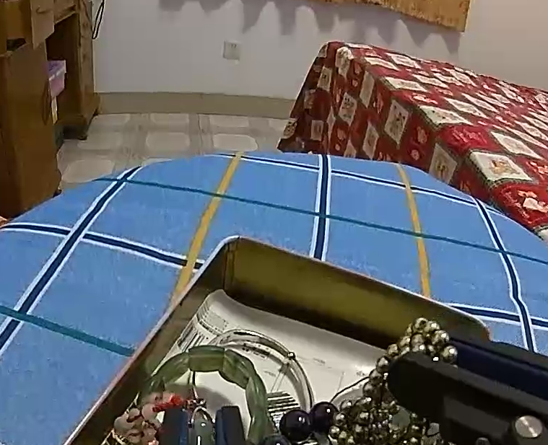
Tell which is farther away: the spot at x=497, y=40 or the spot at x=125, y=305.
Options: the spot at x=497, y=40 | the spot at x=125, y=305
the spot at x=497, y=40

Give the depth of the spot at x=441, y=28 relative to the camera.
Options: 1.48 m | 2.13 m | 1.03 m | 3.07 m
2.13 m

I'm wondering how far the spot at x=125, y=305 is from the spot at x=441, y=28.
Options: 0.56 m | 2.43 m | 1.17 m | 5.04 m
2.43 m

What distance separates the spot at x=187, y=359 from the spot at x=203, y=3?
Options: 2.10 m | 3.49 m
2.10 m

